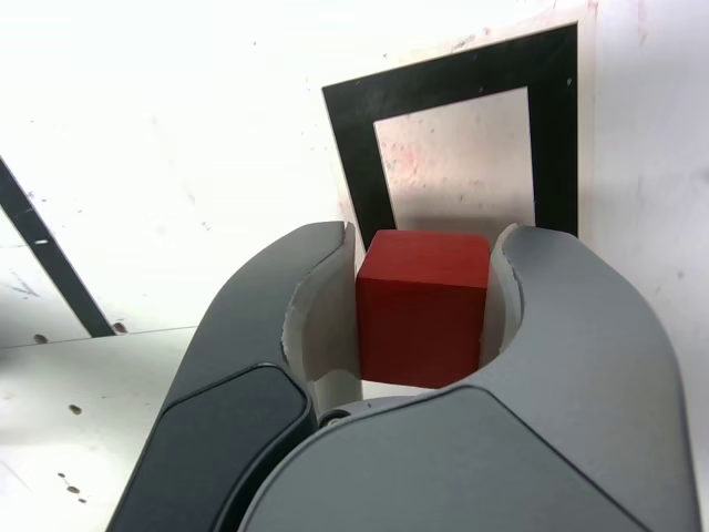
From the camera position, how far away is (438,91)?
0.563 ft

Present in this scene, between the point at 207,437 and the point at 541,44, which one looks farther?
the point at 541,44

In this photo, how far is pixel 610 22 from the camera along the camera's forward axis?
15.1 centimetres

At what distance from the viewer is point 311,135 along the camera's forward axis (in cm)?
18.8

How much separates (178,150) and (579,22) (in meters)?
0.172

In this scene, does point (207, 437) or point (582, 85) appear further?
point (582, 85)

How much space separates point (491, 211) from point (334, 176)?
0.072 meters

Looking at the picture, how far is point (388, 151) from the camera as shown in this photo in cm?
18.7

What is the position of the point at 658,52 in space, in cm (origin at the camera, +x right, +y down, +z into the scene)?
(11.0, -7.7, 15.4)

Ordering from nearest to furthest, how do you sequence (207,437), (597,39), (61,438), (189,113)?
(207,437)
(597,39)
(189,113)
(61,438)

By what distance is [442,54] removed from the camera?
165 mm

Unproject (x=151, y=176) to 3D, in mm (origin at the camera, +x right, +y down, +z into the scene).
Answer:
(-97, -44, 210)

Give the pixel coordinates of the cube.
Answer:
(422, 305)

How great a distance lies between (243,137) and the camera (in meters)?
0.193

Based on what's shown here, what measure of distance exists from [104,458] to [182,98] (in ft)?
1.004

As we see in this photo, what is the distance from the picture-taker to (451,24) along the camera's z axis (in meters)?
0.159

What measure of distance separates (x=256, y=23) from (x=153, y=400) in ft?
0.819

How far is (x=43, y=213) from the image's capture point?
23.1 cm
